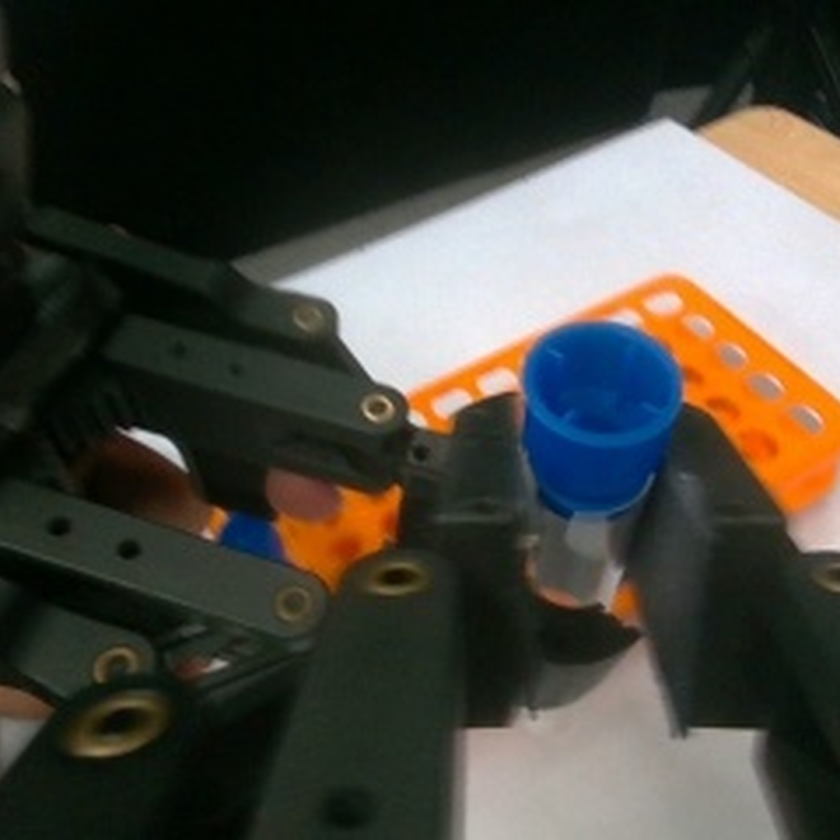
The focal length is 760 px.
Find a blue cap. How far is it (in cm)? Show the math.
Location: (603, 383)
Edge pixels: (602, 323), (602, 512)
Span in pixels = 512 - 323 = 189 px
Actual span ≈ 2.2 cm
Distance = focal length * actual span / span in pixels = 760 * 2.2 / 189 = 8.8 cm
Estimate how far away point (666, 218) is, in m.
0.481
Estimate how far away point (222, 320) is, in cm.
14.1
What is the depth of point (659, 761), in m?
0.271
